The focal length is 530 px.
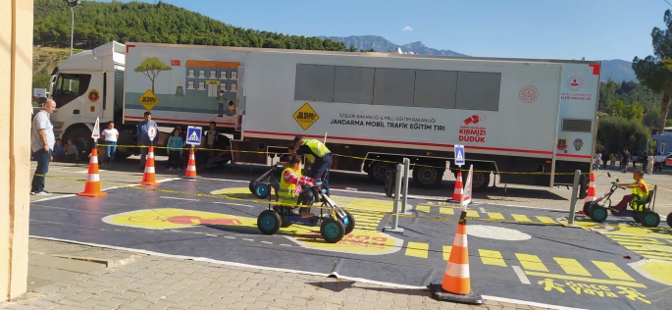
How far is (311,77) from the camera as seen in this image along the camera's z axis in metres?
15.3

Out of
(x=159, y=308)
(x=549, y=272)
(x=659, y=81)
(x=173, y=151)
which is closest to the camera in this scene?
(x=159, y=308)

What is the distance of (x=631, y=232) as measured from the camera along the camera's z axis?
33.8ft

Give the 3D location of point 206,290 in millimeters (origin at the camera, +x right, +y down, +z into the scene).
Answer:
(-1313, 1378, 5379)

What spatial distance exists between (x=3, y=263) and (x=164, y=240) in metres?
2.96

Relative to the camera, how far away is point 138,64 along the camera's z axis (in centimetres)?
1677

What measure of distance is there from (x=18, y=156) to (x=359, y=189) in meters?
10.8

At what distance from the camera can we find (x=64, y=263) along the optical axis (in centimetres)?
581

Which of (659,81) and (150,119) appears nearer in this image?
(150,119)

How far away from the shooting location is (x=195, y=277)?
19.1 feet

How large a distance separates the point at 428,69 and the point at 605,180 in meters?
13.7

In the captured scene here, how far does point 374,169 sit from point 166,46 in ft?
24.6

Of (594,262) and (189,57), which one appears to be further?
(189,57)

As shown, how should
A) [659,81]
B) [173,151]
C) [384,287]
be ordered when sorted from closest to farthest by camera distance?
[384,287]
[173,151]
[659,81]

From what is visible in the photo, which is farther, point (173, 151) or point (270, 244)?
point (173, 151)

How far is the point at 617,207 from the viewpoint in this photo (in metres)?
11.5

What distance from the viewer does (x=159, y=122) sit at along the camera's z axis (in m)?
16.9

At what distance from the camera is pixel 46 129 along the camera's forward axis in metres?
9.86

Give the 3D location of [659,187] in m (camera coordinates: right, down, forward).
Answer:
(14.24, 1.45, 23.33)

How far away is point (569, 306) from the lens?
18.5 feet

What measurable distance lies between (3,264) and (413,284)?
4114 mm

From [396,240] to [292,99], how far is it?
7.94 meters

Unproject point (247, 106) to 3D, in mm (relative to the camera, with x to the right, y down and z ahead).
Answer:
(-2620, -1441, 15742)
